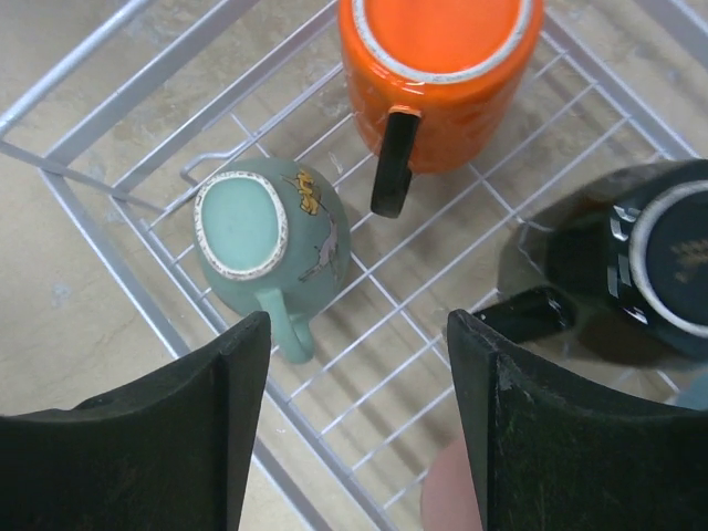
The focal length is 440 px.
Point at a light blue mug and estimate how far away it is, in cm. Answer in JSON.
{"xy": [271, 226], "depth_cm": 19.2}
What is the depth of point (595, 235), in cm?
14.2
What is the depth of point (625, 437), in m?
0.05
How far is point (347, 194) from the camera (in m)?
0.30
